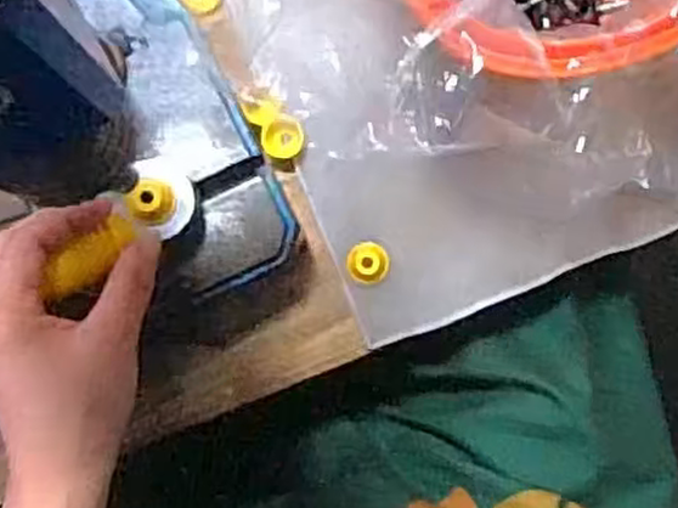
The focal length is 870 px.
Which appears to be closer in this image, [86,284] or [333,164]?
[86,284]

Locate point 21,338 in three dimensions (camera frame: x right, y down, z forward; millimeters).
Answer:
(-131, 36, 384)

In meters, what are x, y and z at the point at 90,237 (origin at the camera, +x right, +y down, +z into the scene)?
(-0.112, -0.007, 0.419)

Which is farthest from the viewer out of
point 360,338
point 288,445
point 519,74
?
point 288,445

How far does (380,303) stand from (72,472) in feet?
0.671

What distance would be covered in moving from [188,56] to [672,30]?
0.256 m

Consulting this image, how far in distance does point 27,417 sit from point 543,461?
0.987ft

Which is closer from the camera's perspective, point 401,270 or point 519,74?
point 519,74

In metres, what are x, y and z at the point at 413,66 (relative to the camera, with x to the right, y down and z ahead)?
(0.034, -0.082, 0.385)

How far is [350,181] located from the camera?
52.3cm

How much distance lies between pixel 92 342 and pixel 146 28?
7.36 inches

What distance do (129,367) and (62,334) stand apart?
1.29 inches

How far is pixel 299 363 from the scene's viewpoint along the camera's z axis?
20.50 inches

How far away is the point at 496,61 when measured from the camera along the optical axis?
390 mm

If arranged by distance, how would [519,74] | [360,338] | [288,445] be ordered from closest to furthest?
[519,74], [360,338], [288,445]

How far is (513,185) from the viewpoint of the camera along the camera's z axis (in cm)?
52.0

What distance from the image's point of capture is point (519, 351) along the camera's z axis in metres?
0.550

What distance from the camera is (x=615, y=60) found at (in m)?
0.408

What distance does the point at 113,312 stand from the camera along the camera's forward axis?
403 millimetres

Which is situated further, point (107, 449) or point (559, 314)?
point (559, 314)

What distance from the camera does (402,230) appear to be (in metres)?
0.522

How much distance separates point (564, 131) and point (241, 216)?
180mm

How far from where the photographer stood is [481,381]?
55.5 cm
